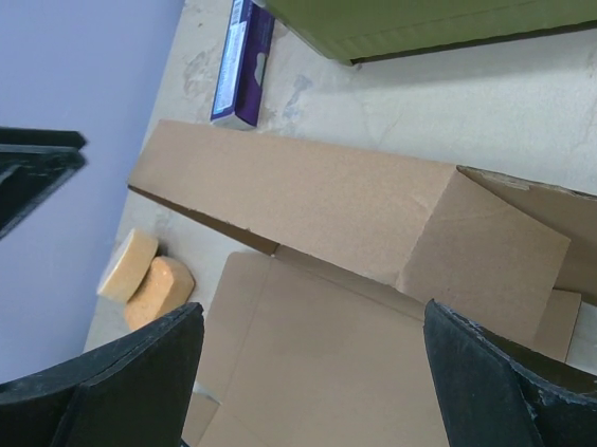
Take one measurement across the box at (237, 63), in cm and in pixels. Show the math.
Physical size ≈ 5.5 cm
Edges: (222, 60), (263, 68)
Apparent size = sqrt((263 - 222)^2 + (68 - 60)^2) = 42 px
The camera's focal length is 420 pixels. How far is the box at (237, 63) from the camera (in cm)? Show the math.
Depth = focal length * physical size / apparent size = 420 * 5.5 / 42 = 55.0 cm
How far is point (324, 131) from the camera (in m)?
0.464
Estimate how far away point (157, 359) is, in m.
0.106
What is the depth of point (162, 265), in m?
0.548
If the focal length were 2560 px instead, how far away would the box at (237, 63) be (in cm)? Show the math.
Depth = focal length * physical size / apparent size = 2560 * 5.5 / 42 = 335.2 cm
